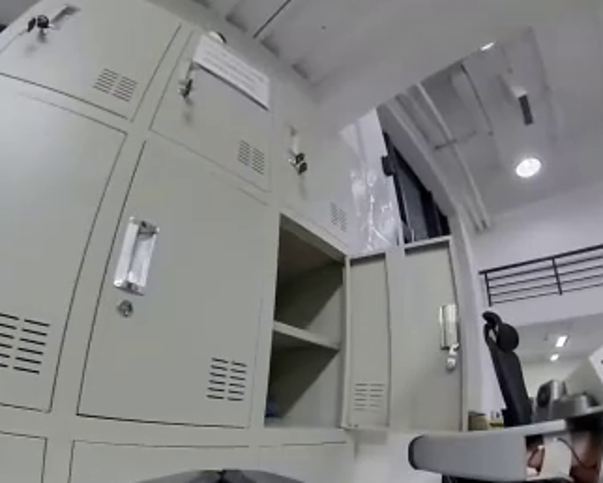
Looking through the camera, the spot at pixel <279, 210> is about 24 inches away.
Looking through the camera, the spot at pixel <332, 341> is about 27 inches away.
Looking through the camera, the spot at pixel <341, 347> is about 27 inches away.
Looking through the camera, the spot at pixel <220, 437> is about 13 inches away.
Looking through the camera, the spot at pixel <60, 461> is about 7 inches away.
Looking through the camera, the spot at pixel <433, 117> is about 182 inches away.
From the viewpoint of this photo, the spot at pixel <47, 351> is 8 inches away.
